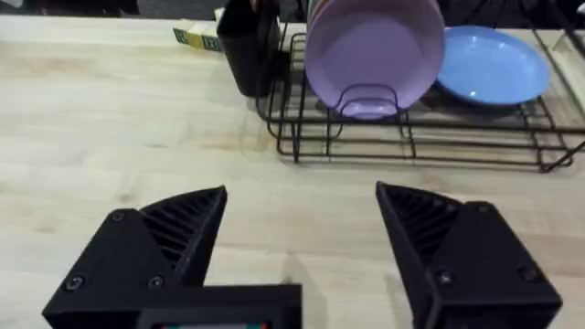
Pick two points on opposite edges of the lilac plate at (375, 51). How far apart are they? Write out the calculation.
Real size ≈ 17.4 cm
Opposite edges: (305, 59), (442, 59)
Size in pixels = 442 - 305 = 137 px
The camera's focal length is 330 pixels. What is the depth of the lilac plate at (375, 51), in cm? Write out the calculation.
Depth = focal length · real size / size in pixels = 330 · 17.4 / 137 = 41.9 cm
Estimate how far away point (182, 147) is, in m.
0.463
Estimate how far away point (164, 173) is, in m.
0.439
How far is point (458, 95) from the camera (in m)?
0.452
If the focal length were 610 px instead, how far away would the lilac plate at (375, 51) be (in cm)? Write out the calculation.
Depth = focal length · real size / size in pixels = 610 · 17.4 / 137 = 77.5 cm
